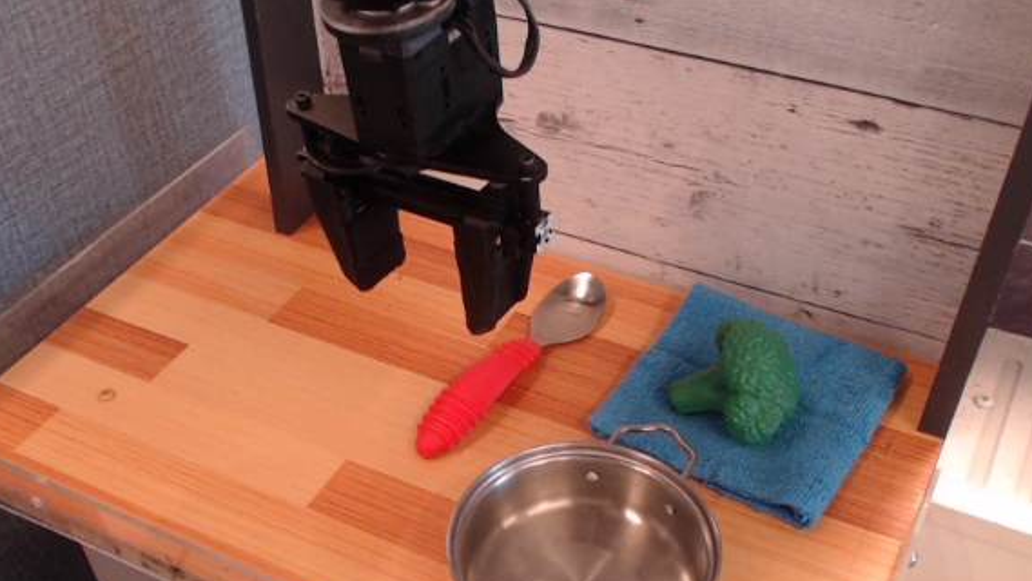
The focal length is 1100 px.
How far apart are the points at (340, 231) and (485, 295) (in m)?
0.062
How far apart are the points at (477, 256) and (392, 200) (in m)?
0.043
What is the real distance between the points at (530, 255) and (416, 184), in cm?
4.5
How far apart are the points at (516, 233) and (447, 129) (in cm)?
3.9
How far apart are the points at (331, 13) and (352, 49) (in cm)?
1.4
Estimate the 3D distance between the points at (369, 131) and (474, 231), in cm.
4.7
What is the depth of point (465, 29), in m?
0.339
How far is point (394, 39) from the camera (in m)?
0.314
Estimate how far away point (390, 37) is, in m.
0.314
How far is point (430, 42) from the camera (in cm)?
32.7
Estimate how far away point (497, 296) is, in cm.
36.6
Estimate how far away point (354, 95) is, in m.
0.344
